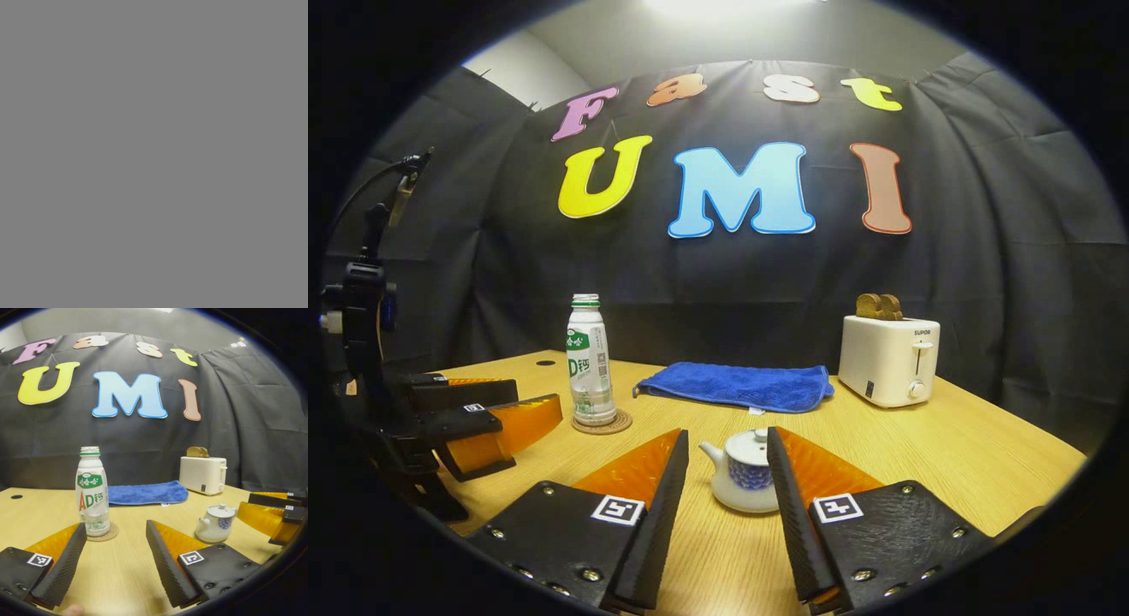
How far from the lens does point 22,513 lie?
237mm

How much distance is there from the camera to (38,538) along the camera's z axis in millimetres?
171

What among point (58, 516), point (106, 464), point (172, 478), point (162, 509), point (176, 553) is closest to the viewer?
point (176, 553)

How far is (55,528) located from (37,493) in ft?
1.10

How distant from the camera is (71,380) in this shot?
47.4 centimetres

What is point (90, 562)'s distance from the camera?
0.15 metres

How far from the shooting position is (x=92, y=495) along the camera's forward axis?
22.3 centimetres

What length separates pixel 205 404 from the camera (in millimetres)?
771

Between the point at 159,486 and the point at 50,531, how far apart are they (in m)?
0.45

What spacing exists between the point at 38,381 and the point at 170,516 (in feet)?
3.02

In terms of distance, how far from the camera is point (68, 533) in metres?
0.10

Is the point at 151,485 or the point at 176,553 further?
the point at 151,485

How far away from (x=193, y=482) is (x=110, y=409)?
1.690ft

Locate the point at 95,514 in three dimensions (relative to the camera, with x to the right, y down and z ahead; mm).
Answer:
(-107, 118, 229)

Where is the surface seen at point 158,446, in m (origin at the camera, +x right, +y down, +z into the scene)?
(0.023, -0.083, 0.647)

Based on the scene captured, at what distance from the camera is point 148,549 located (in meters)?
0.22

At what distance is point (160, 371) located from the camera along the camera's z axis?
658mm

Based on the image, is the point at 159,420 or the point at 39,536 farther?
the point at 159,420

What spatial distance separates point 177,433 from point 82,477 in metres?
0.57

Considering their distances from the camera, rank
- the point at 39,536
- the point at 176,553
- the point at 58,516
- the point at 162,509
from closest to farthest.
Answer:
the point at 176,553 → the point at 39,536 → the point at 58,516 → the point at 162,509

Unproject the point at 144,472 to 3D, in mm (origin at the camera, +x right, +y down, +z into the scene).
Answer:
(-45, 54, 628)

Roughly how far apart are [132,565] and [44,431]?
25.44 inches

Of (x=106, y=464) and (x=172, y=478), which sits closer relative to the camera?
(x=106, y=464)
